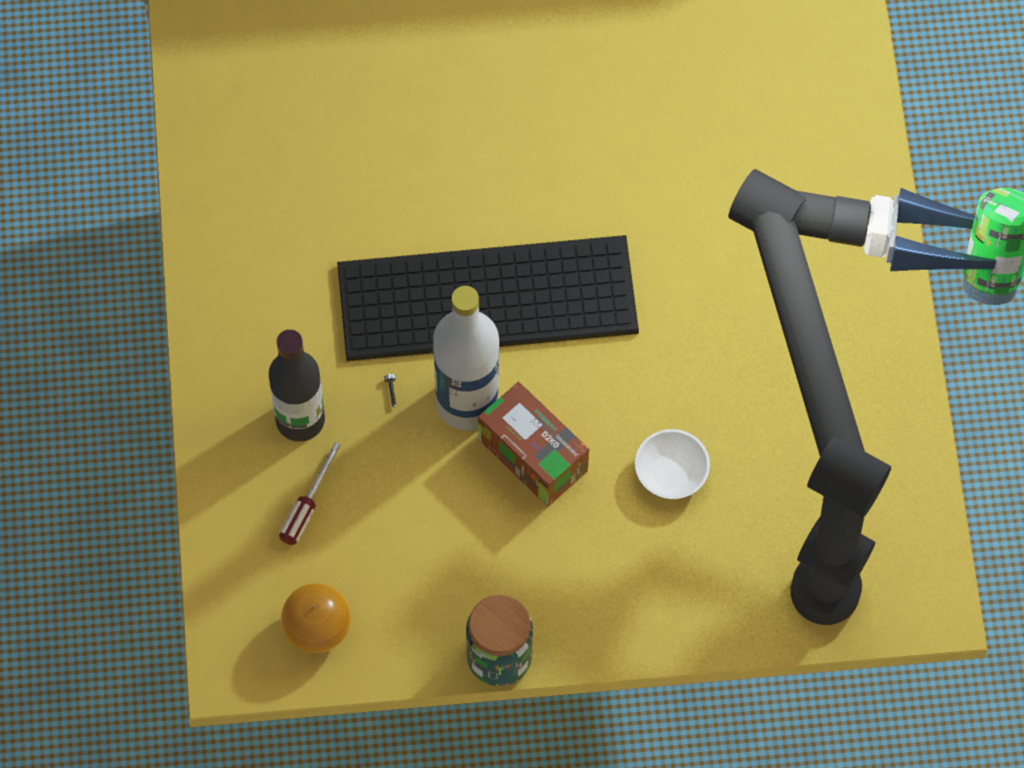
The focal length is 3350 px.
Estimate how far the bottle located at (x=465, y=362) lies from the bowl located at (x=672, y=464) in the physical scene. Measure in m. 0.32
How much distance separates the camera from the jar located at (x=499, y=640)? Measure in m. 3.81
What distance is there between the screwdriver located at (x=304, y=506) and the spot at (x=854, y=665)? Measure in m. 0.68
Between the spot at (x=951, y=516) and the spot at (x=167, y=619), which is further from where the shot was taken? spot at (x=167, y=619)
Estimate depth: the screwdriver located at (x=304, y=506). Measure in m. 3.97
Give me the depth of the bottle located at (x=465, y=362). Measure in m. 3.86
